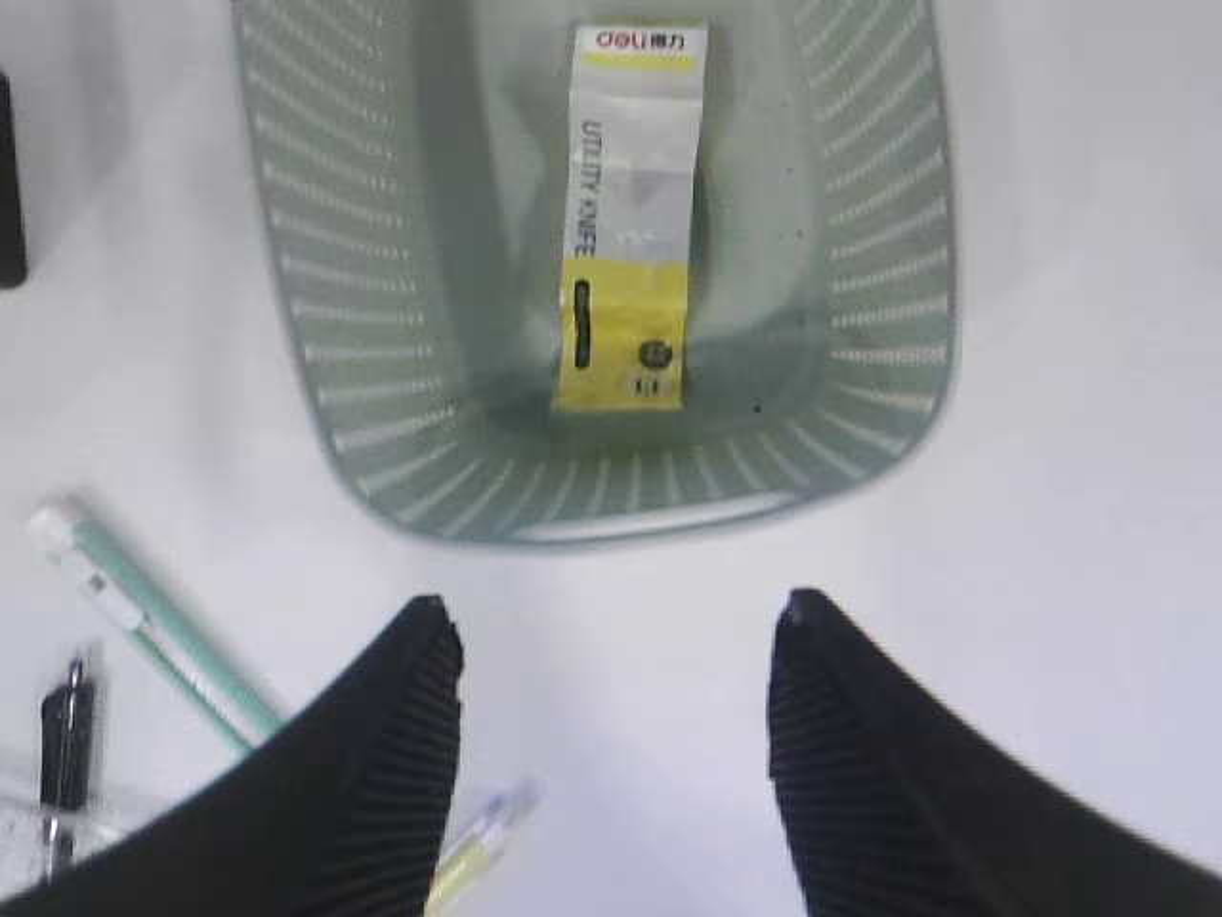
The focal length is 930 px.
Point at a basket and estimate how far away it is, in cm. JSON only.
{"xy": [409, 119], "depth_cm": 29.8}
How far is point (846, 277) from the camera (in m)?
0.276
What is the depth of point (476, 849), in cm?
29.9
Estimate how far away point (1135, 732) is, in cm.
29.7
